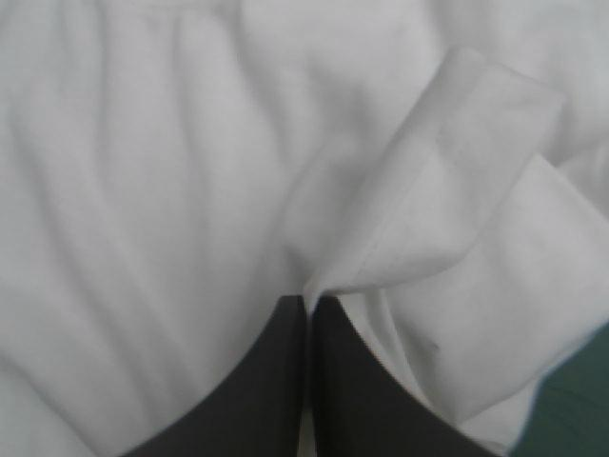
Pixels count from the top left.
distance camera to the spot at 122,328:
7.1 inches
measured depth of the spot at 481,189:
5.9 inches
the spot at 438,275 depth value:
6.0 inches
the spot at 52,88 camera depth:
7.7 inches
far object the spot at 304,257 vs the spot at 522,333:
the spot at 304,257
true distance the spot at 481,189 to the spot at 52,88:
6.8 inches
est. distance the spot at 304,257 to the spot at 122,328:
3.0 inches
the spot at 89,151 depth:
7.5 inches
